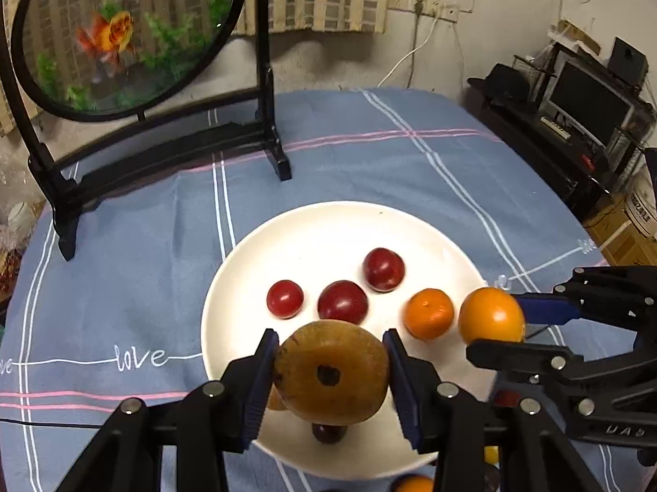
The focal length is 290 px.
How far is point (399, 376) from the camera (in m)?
0.09
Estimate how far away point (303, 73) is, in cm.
88.1
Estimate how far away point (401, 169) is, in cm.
37.9
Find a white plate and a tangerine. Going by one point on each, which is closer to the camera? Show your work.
White plate: pixel (330, 227), depth ≈ 29.4 cm
Tangerine: pixel (428, 313), depth ≈ 22.3 cm
Compare the depths: 22.3 < 29.4
Answer: tangerine
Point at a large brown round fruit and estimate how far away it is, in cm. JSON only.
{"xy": [332, 369], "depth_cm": 9.7}
